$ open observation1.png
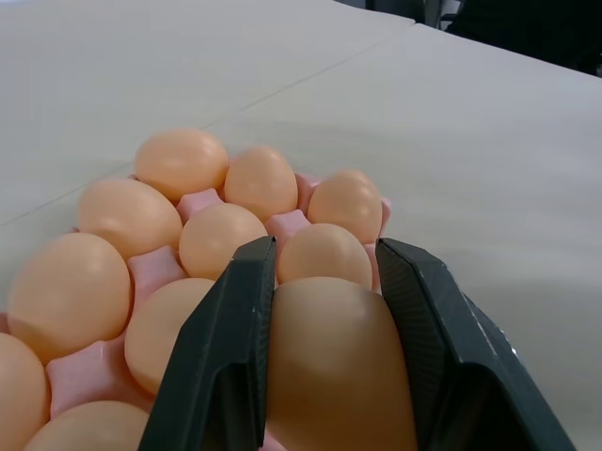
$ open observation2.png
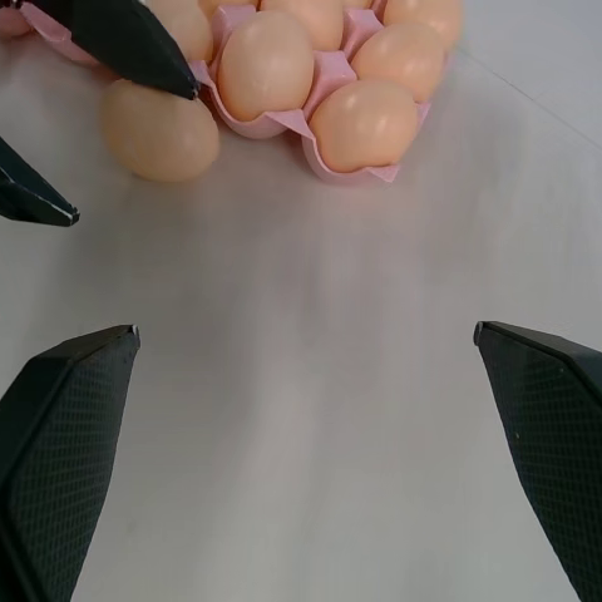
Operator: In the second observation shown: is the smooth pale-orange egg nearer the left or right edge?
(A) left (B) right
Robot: (A)
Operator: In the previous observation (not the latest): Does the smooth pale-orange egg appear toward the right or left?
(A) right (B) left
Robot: (B)
